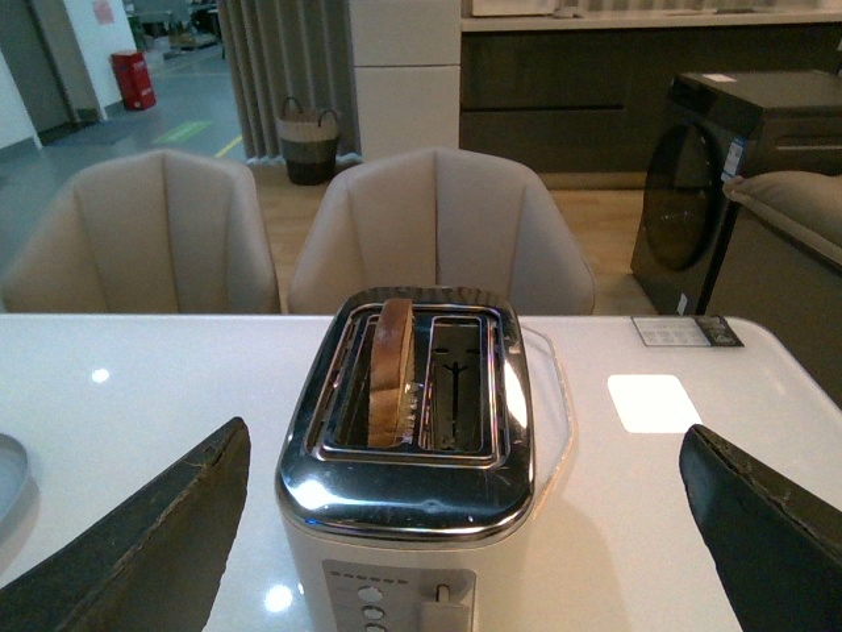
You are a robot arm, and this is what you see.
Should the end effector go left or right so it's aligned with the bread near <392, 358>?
left
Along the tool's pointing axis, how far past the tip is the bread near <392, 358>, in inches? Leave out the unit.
7.8
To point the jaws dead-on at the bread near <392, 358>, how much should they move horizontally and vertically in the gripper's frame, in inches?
left: 1.0 / down: 4.5
